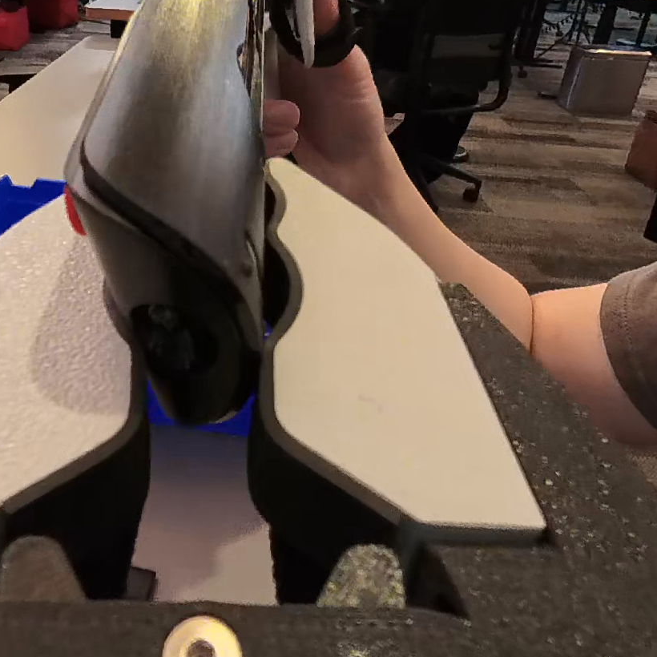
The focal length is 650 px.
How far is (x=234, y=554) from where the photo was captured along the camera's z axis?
41.9 cm

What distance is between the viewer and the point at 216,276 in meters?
0.073

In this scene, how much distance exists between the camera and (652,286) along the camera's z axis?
1.410ft

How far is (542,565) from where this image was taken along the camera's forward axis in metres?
0.070

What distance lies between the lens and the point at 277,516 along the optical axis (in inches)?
3.21

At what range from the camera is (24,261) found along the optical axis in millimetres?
89

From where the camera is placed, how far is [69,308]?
84 millimetres

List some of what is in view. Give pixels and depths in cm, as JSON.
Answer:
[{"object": "black remote", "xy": [181, 104], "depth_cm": 7.9}]

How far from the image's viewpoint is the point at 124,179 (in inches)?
2.65
